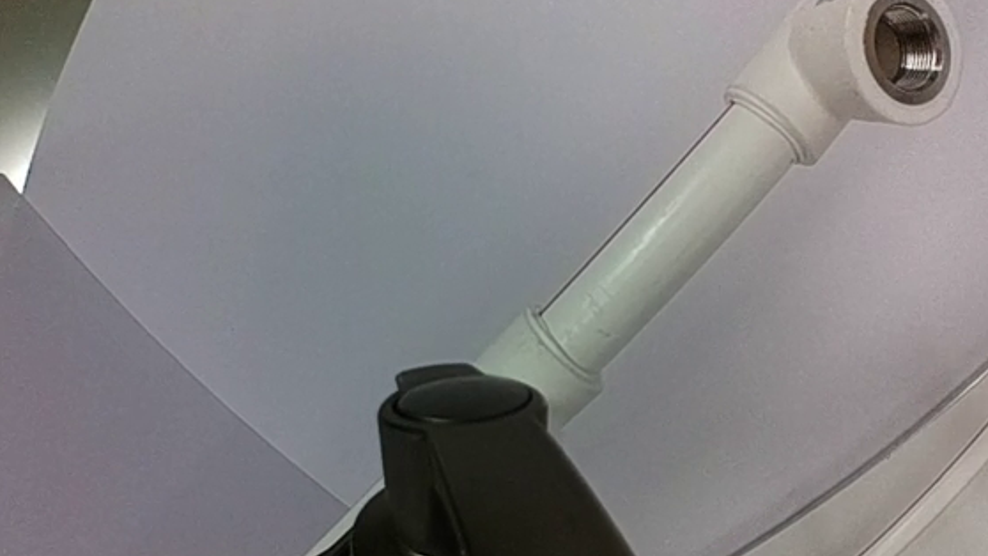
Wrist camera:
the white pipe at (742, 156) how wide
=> 0.9 in
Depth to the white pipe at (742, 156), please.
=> 6.0 in
